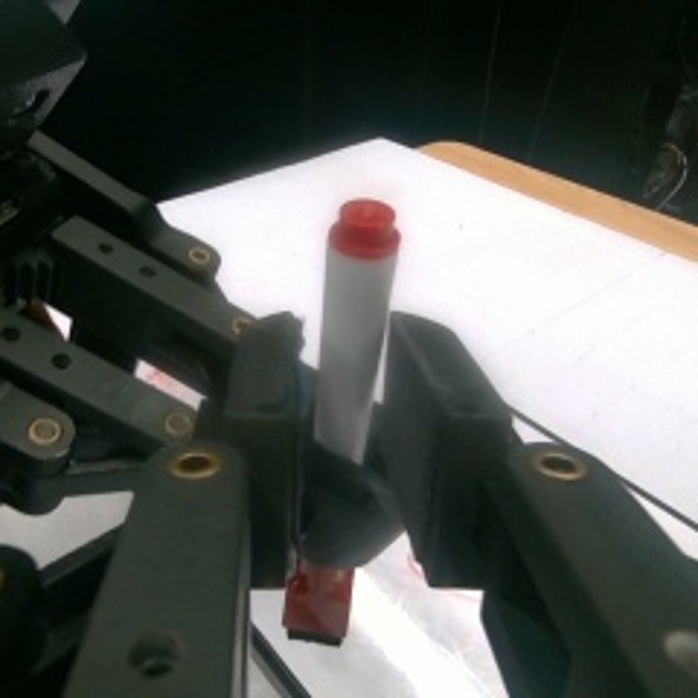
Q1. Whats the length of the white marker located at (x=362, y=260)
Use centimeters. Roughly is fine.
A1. 4 cm

